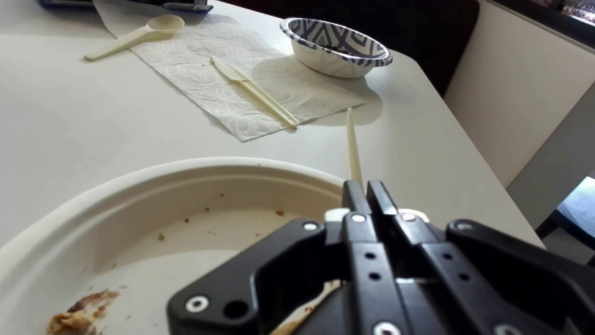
(1) Could you estimate how far the spot at pixel (17, 39) is from the camera? In centimeters, please. Answer in JSON.
Solution: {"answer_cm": 30.0}
(2) How far is the knife at pixel (261, 97) located from the spot at pixel (479, 43)? In centimeters, please. Answer in JSON.
Solution: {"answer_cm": 95.9}
(3) The knife at pixel (261, 97) further away than the white plate at pixel (204, 170)? Answer in JSON.
Solution: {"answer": true}
(4) Say the depth of the patterned bowl at pixel (320, 57). In centimeters, please. Answer in JSON.
Solution: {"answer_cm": 39.4}
(5) What's the camera depth reading for the spot at pixel (315, 40)? In centimeters, please. Answer in JSON.
Solution: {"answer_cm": 49.1}
(6) What is the direct line distance between the paper towel at pixel (186, 70) and the spot at pixel (442, 126)? In centimeters, please. Answer in JSON.
Solution: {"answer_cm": 28.3}
(7) Report the depth value at the spoon at pixel (163, 25). In centimeters, please. Answer in JSON.
Solution: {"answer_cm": 39.7}
(8) Estimate how far from the lens the paper towel at pixel (186, 70) is. In centimeters, please. Answer in JSON.
Solution: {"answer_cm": 33.2}
